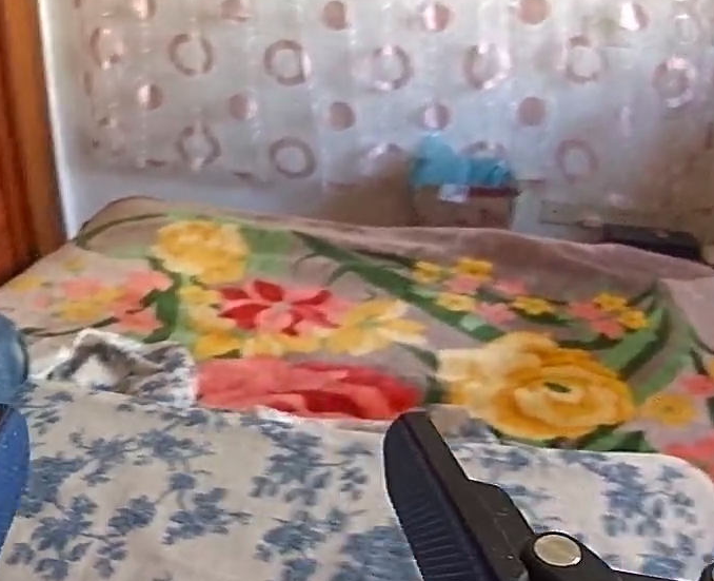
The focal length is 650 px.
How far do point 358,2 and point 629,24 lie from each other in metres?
0.847

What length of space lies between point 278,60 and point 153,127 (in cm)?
51.1

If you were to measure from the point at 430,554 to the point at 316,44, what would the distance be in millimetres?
1998

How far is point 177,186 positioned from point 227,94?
38.9cm

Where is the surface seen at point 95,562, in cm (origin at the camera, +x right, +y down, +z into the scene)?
(-14.3, 16.0, 33.0)

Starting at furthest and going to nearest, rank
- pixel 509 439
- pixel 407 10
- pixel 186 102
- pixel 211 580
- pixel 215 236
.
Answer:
1. pixel 186 102
2. pixel 407 10
3. pixel 215 236
4. pixel 509 439
5. pixel 211 580

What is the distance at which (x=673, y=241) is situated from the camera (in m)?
1.916

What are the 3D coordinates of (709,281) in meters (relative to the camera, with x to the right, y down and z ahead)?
(0.795, -0.007, 1.298)

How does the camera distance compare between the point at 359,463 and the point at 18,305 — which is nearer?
the point at 359,463

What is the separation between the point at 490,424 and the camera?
2.909 feet

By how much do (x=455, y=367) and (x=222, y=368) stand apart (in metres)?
0.362

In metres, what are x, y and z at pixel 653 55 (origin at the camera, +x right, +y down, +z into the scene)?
(0.947, -0.679, 1.762)

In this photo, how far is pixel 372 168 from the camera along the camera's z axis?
6.830 ft

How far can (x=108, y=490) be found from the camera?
1.256ft

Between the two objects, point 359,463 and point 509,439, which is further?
point 509,439

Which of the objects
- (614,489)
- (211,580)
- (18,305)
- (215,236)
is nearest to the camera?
(211,580)

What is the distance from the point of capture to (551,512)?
38.6 cm

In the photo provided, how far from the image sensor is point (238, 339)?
105.2 cm

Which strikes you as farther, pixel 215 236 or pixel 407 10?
pixel 407 10

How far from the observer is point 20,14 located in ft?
6.055

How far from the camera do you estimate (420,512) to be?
0.103 m

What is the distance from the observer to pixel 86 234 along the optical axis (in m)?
1.339

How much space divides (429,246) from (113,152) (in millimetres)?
1370
